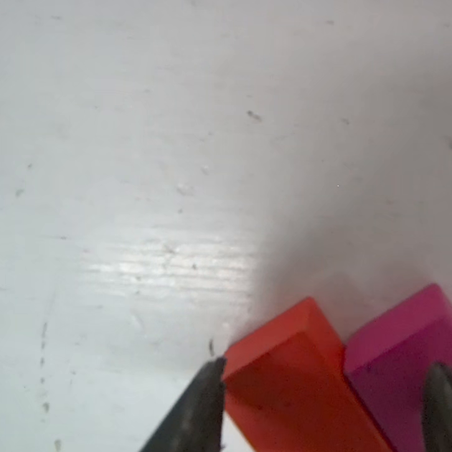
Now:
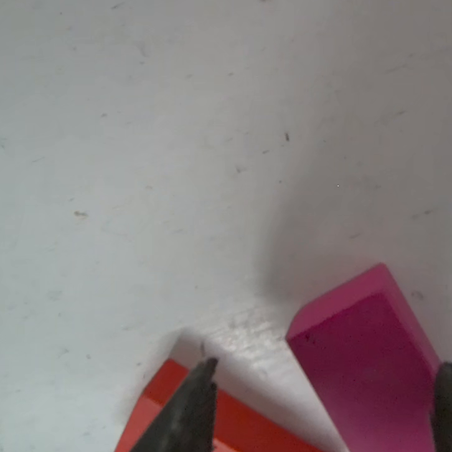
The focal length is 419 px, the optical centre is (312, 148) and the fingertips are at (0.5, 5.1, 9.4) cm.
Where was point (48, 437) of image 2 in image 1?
[107, 332]
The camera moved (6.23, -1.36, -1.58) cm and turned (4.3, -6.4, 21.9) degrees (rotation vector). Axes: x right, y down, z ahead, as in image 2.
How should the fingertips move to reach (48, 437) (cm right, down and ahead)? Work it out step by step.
In image 1: (107, 332)
Lens distortion: small
Corrected for the turn = (107, 332) rotated by (-4.3, 6.4, -21.9) degrees = (242, 418)
Shift in x = 242 - 48 = 194 px
Pixels from centre = 242 - 312 = -70 px
Depth = (focal length * move right - pixels from centre * move ahead) / shift = (419 * 6.23 - (-70) * (-1.58)) / 194 = (2610.37 - 110.6) / 194 = 2499.77 / 194 = 12.9 cm
Right of the camera: about -8.2 cm
Down from the camera: about 8.3 cm
Offset = (right, down, depth) - fingertips = (-8.2, 8.3, 12.9) - (0.5, 5.1, 9.4) = (-8.7, 3.2, 3.5) cm
Would the fingertips close on that exact spot? no
